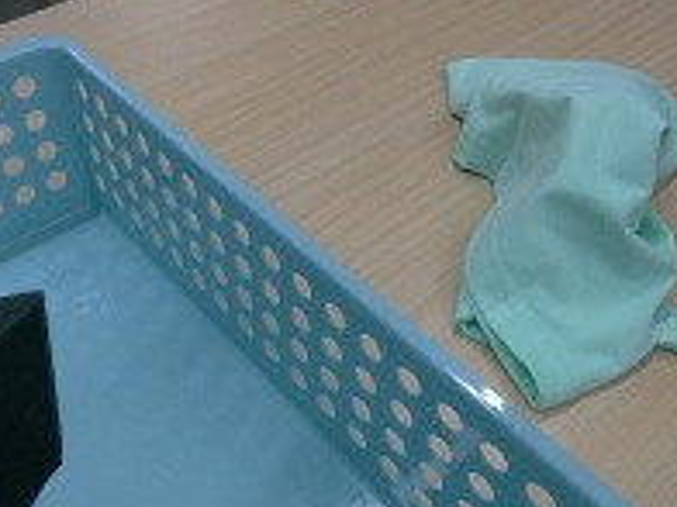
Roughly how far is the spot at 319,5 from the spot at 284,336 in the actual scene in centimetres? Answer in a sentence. distance from the spot at 319,5 to the spot at 284,336 is roughly 30.1 cm
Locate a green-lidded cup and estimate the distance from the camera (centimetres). This image doesn't seem to have a green-lidded cup in it.
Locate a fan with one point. I can't tell, because I don't see any fan.
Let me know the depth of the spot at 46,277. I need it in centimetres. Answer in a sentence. The estimated depth of the spot at 46,277 from the camera is 31.6 cm.
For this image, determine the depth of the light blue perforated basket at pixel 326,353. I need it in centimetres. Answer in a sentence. The z-distance from the camera to the light blue perforated basket at pixel 326,353 is 23.5 cm.
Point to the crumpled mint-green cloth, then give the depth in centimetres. 568,236, 29.2 cm
